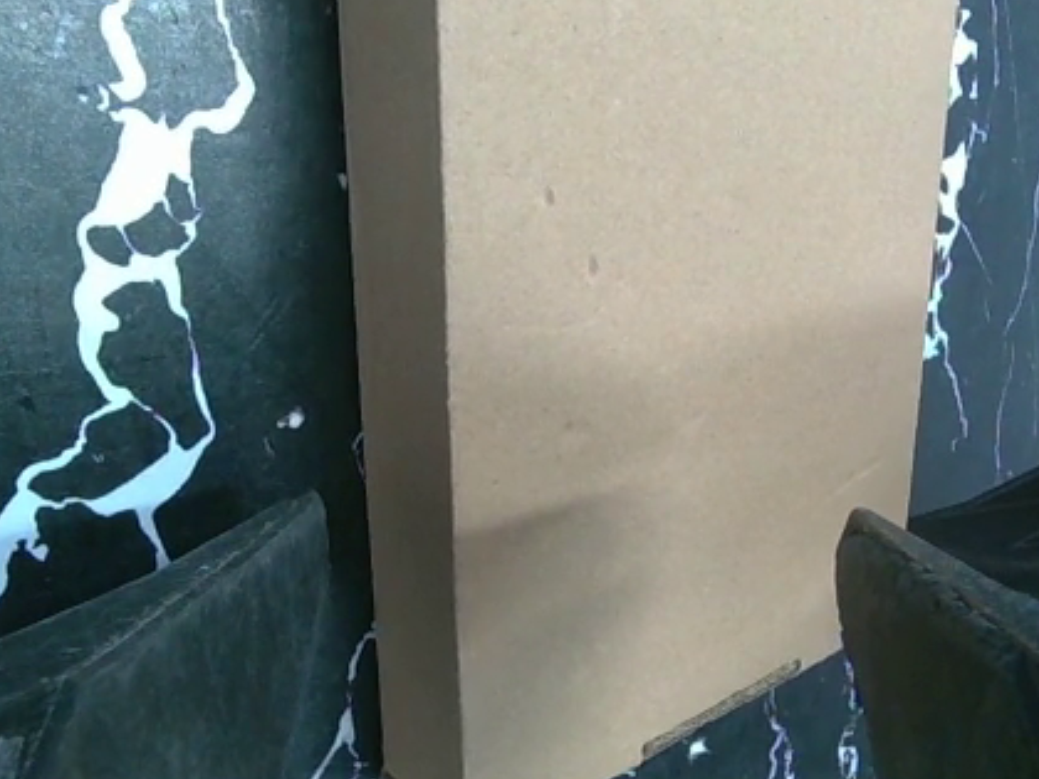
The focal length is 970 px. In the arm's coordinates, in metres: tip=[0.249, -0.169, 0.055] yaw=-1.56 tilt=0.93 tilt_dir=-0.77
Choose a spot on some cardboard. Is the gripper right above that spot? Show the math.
Cardboard: pixel (646, 35)
Going straight down, the gripper lands at: (538, 514)
Offset right in the image: about 0.020 m
Offset up in the image: about 0.074 m
Image right, in the arm's axes = (cos(yaw), sin(yaw)) = (cos(-1.56), sin(-1.56)) = (0.011, -1.000)
Image up, in the arm's axes = (-sin(yaw), cos(yaw)) = (1.000, 0.011)
Move = offset right * image right + offset up * image up = 0.020 * (0.011, -1.000) + 0.074 * (1.000, 0.011) = (0.074, -0.019) m
Goal = tip + move = (0.249, -0.169) + (0.074, -0.019) = (0.323, -0.188) m
Distance to move = sqrt(0.074^2 + (-0.019)^2) = 0.076 m
Lined up (within 0.02 m)? 0.076 >= 0.02, so no
